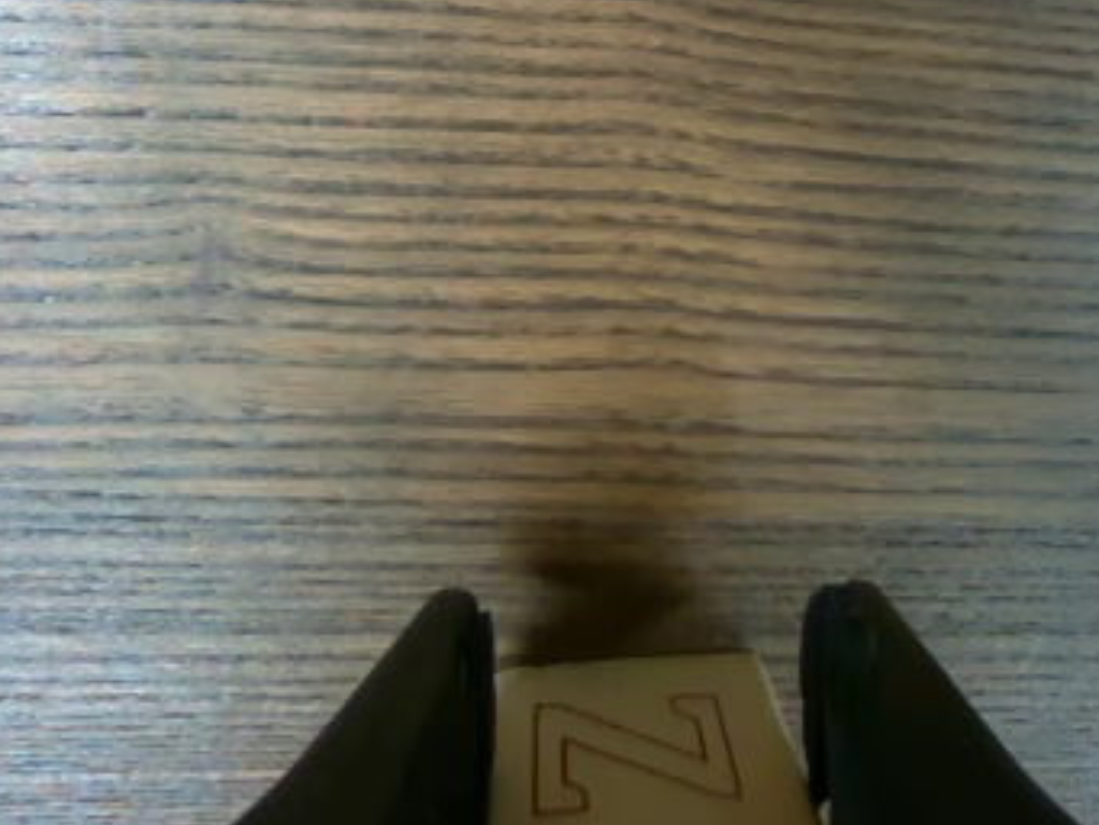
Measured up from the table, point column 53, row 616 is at 0.0 centimetres.
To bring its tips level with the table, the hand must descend 1.7 centimetres.
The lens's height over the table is 10.3 centimetres.
